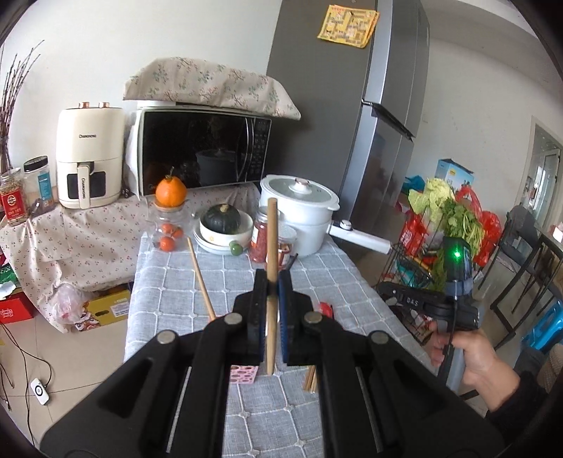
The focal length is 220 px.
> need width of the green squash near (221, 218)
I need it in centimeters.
10.0 cm
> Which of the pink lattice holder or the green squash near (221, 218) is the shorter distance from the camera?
the pink lattice holder
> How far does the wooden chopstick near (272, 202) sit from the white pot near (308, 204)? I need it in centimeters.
40.0 cm
